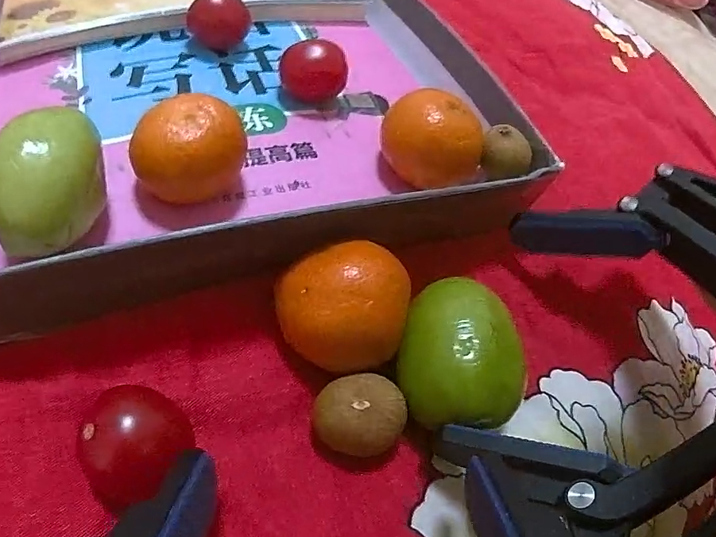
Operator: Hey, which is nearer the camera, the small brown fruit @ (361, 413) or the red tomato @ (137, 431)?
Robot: red tomato
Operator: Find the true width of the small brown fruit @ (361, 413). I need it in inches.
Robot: 1.1
